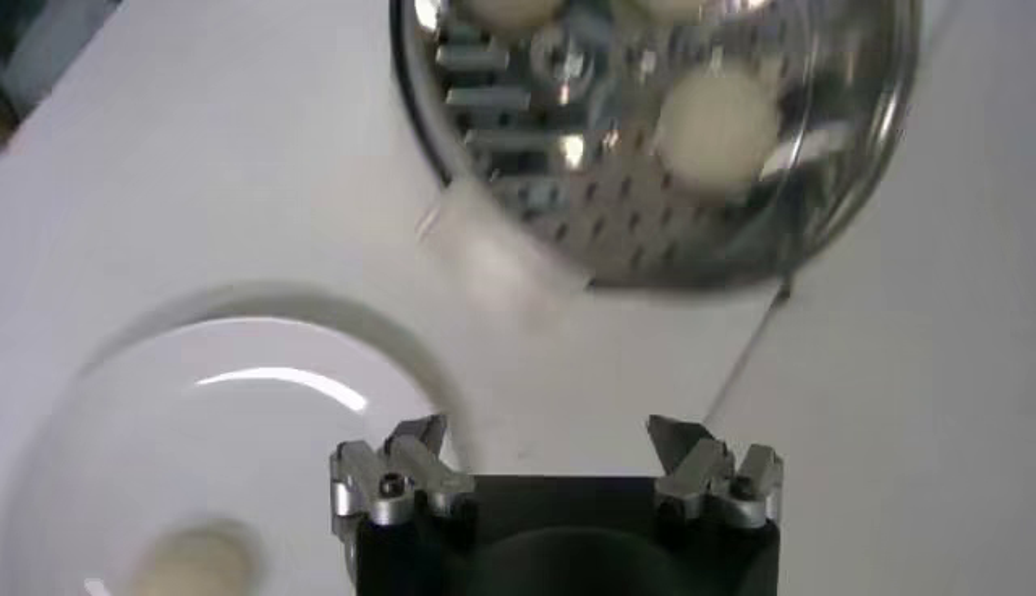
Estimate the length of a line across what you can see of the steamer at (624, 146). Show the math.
True size ≈ 27.2 cm
Opposite edges: (424, 146), (897, 146)
Size in the image = 897 - 424 = 473 px
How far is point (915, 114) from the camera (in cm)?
59.1
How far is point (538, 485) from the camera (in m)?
0.164
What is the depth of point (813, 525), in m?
0.591
